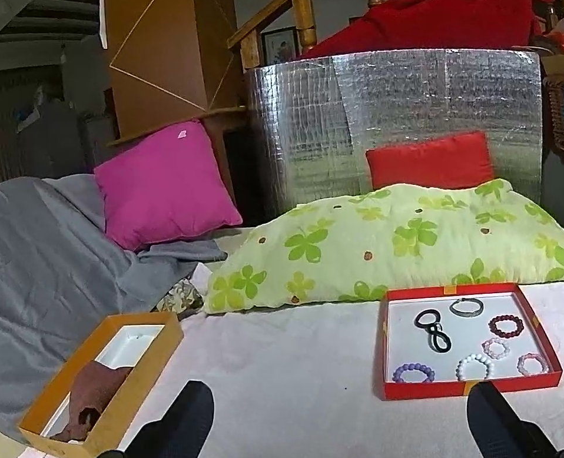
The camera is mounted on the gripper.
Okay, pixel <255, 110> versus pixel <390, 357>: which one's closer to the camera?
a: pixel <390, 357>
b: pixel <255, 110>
a
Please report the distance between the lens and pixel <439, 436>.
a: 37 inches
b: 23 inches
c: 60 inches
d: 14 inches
d
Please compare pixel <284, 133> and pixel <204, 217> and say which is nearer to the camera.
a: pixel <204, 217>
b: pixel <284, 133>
a
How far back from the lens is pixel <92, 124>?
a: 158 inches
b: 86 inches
a
